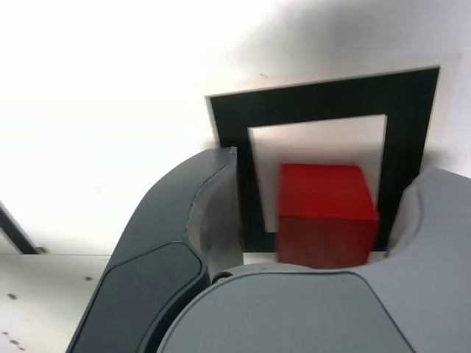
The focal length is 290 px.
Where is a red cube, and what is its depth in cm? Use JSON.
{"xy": [327, 216], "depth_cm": 11.3}
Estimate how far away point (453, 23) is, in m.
0.105
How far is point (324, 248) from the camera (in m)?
0.120
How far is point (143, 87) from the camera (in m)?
0.138
